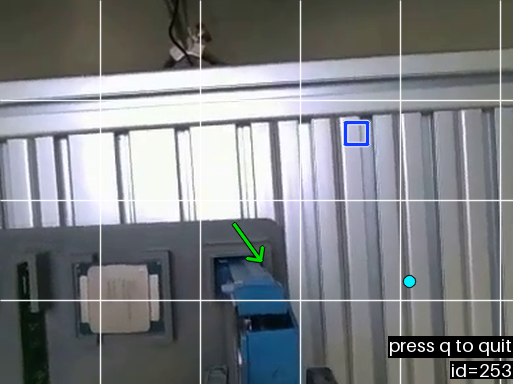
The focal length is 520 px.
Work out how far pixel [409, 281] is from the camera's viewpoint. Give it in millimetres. 337
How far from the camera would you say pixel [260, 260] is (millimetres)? 291
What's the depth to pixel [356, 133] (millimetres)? 339
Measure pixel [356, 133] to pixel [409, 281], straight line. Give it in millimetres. 102
